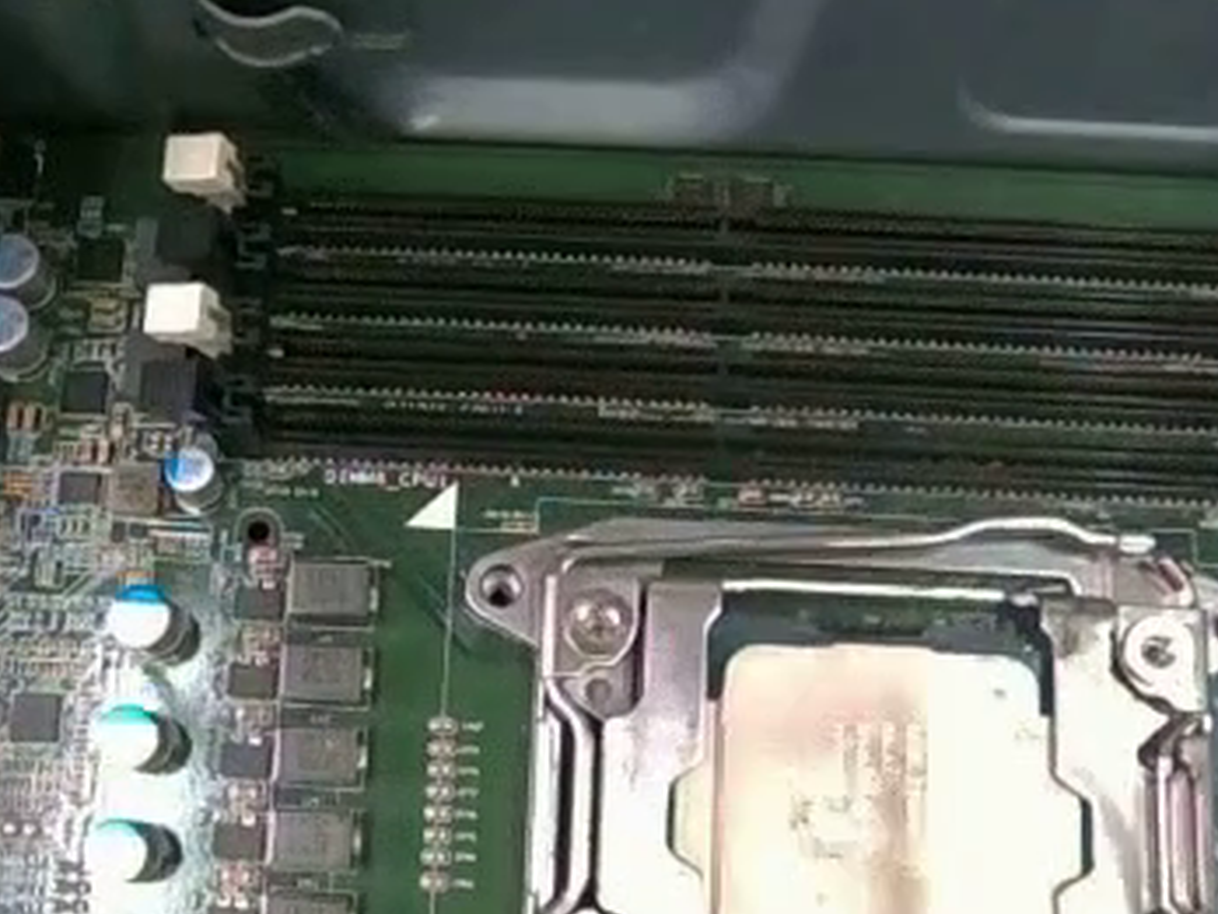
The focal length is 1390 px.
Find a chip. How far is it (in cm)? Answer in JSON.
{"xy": [334, 590], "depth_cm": 17.6}
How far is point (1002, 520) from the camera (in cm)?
17.8
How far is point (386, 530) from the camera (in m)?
0.18
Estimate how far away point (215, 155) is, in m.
0.17
